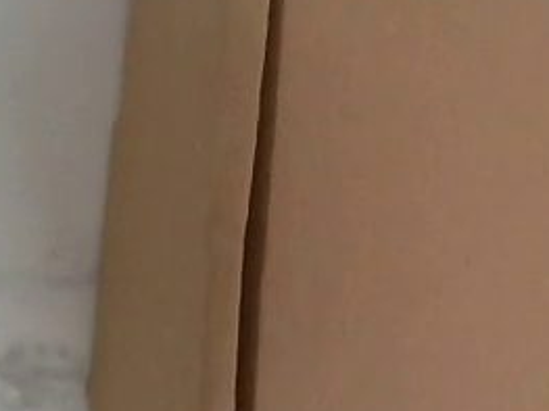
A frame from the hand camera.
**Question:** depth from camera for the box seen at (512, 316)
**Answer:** It's about 17.6 centimetres away.

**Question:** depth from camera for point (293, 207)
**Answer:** It's about 14.5 centimetres away.

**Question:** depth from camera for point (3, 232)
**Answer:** It's about 16.6 centimetres away.

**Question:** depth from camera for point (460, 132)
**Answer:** It's about 17.0 centimetres away.

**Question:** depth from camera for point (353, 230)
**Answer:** It's about 15.2 centimetres away.

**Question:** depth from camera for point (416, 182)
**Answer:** It's about 16.2 centimetres away.

